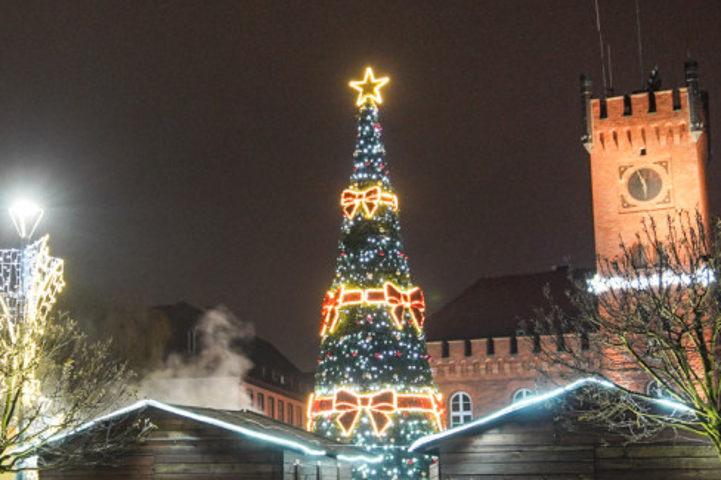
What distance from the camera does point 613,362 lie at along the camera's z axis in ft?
146

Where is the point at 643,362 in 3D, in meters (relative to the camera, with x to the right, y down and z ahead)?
(3.59, 1.58, 15.69)

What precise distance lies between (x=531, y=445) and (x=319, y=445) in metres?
3.37

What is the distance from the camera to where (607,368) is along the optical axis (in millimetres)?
44484

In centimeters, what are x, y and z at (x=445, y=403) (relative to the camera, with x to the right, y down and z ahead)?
(418, 817, 5990)

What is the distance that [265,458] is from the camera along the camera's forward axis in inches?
608

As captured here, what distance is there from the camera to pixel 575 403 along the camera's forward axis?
45.2 feet

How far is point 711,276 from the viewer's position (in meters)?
18.3

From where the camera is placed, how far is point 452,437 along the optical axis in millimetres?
13974

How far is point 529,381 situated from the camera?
58.7m

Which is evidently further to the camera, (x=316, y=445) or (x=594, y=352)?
(x=594, y=352)

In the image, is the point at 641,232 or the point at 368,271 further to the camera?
the point at 641,232

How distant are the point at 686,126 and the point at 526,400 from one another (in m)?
42.9

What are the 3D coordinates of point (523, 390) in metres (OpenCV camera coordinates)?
(7.73, 7.21, 57.89)

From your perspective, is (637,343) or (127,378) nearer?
(637,343)

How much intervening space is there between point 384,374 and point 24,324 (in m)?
12.5

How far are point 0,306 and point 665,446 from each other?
8.34 m

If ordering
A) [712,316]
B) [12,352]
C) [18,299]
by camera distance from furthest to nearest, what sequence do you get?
[18,299]
[712,316]
[12,352]

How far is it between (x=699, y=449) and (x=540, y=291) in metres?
49.9

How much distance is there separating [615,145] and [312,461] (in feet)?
136

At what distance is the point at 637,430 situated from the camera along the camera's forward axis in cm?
1386

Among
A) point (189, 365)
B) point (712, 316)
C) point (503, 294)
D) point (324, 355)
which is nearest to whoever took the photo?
point (712, 316)

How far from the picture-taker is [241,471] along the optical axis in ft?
50.7
